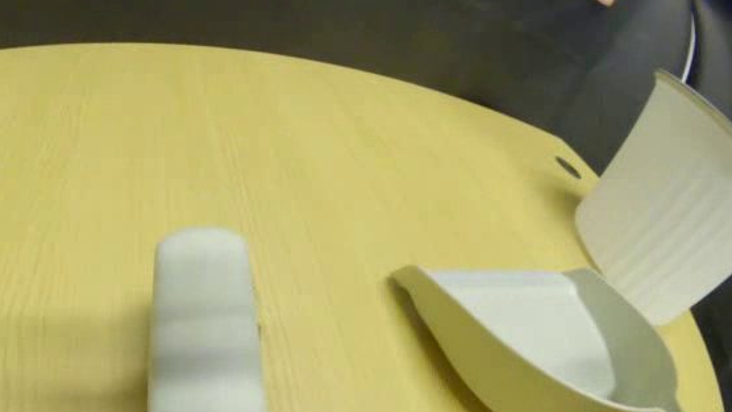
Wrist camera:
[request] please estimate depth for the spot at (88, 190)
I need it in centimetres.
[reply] 23.8
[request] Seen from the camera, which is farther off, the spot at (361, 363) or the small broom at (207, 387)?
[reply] spot at (361, 363)
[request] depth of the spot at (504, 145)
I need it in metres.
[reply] 0.666
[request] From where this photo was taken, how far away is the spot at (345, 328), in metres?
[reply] 0.239
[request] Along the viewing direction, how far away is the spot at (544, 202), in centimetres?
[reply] 55.2
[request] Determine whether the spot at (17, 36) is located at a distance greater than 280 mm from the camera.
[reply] yes
